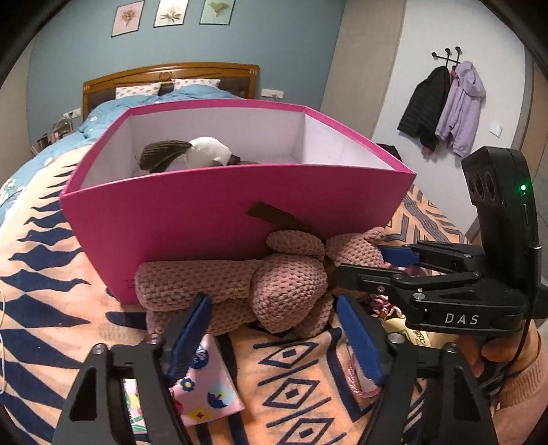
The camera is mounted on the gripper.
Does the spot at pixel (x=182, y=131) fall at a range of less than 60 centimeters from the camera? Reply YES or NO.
YES.
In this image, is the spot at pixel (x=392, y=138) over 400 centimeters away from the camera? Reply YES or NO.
NO.
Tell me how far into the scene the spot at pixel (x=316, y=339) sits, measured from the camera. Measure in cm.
The camera is 14.1 centimeters from the spot at pixel (x=316, y=339).
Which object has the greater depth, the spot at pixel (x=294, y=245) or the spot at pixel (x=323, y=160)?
Looks like the spot at pixel (x=323, y=160).
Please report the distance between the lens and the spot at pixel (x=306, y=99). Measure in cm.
The camera is 197.7 centimeters from the spot at pixel (x=306, y=99).
